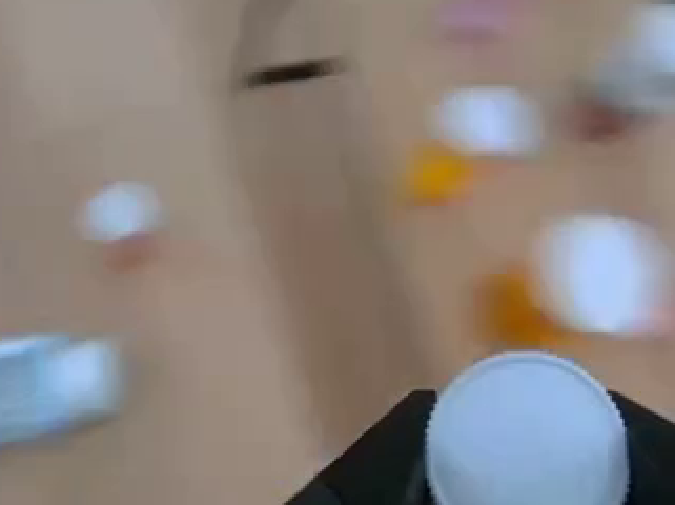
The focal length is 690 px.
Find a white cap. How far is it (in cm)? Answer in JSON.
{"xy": [524, 459], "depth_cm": 8.8}
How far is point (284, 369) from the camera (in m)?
0.41
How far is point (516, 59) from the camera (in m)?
0.33
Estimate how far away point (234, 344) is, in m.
0.40
